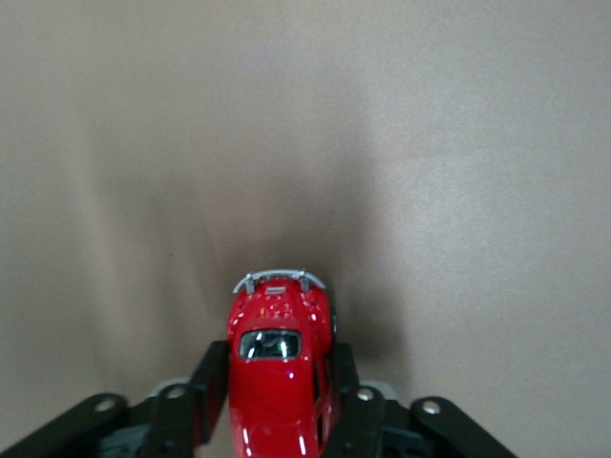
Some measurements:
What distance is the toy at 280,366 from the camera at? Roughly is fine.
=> The toy at 280,366 sits about 5 inches away.
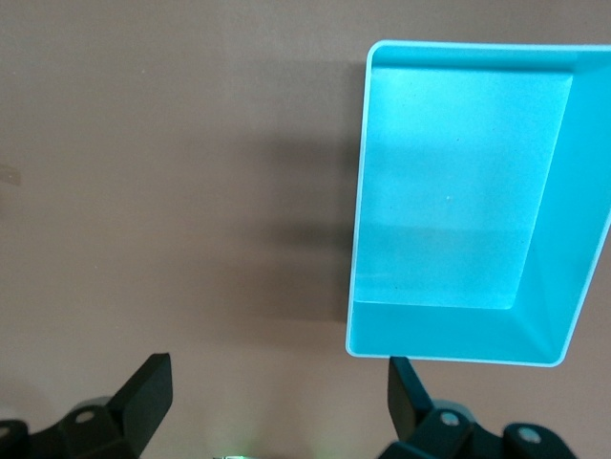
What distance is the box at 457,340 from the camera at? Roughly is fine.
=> The box at 457,340 sits about 17 inches away.
